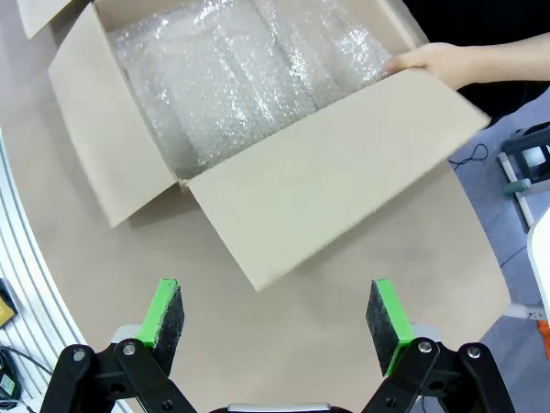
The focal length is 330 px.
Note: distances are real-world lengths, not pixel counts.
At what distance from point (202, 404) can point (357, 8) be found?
2.032ft

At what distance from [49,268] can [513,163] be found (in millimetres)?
2003

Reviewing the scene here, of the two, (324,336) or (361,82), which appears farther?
(361,82)

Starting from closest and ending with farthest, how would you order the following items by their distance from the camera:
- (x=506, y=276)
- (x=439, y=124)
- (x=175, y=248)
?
(x=439, y=124) < (x=175, y=248) < (x=506, y=276)

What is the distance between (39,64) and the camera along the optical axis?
40.9 centimetres

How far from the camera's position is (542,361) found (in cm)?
135.5

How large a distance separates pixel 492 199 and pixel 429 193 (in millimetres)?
1351

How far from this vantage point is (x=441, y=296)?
1.483 ft

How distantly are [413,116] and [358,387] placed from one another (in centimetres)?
36.6

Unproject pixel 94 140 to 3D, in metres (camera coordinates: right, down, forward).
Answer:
(-0.210, -0.077, 0.343)

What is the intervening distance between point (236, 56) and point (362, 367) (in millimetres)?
480

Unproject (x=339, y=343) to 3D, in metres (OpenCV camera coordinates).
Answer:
(0.087, 0.185, 0.416)

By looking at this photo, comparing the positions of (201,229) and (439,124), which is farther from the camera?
(201,229)

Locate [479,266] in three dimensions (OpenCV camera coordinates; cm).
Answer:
(34.1, 9.9, 47.3)

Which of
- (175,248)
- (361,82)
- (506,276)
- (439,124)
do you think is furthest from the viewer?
(506,276)

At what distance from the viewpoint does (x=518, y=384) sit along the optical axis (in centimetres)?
130.8

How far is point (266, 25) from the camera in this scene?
45.5 cm

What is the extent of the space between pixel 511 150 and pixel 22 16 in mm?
2018

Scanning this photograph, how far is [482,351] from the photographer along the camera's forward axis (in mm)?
88

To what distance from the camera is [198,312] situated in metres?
0.393

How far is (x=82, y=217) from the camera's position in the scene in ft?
1.267

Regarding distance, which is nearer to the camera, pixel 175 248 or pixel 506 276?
pixel 175 248

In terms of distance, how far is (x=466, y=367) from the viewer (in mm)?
84
